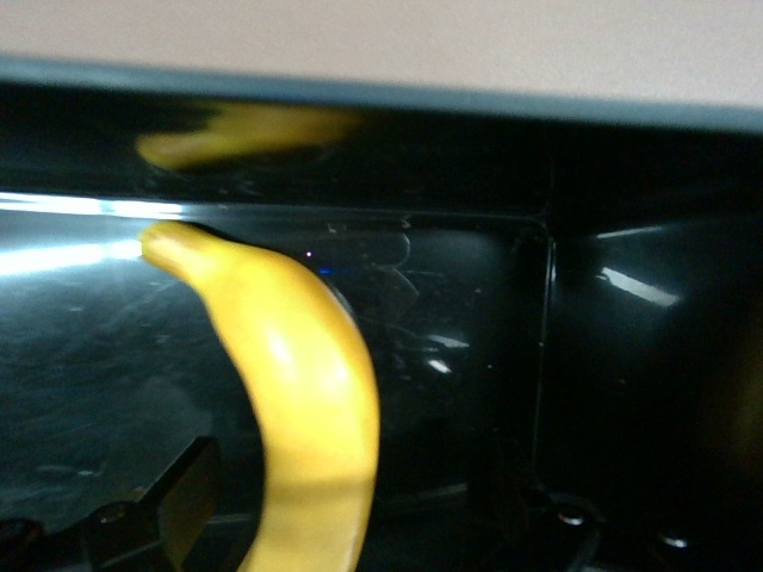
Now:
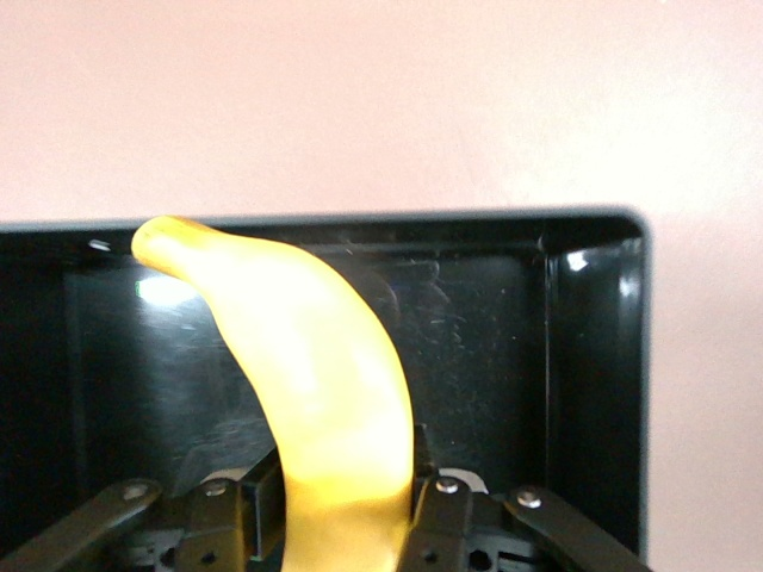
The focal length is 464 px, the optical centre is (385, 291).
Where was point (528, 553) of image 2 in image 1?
on the gripper
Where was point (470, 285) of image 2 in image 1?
[426, 277]
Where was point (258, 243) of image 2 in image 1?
moved
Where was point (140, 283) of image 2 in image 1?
out of view
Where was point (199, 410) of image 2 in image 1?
out of view
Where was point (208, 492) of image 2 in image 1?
on the gripper
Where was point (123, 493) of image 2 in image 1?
on the gripper
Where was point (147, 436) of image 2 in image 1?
out of view
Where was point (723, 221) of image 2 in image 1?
out of view
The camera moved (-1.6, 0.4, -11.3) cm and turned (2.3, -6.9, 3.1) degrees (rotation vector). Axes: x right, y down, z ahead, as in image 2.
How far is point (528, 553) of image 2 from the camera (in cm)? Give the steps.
In image 1: it moves with the camera, so can't triangulate
Depth by eye ≈ 10.1 cm
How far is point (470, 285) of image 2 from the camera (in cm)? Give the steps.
In image 1: (426, 277)
Lens distortion: small
Corrected for the turn = (426, 277) rotated by (-2.3, 6.9, -3.1) degrees = (483, 292)
Parallax in x = 483 − 470 = 13 px
Pixels from centre = 483 − 385 = 98 px
Depth = (focal length × move right − pixels from centre × move ahead) ÷ parallax = (464 × (-1.6) − 98 × (-11.3)) ÷ 13 = (-742.4 − (-1107.4)) ÷ 13 = 365 ÷ 13 = 28.1 cm
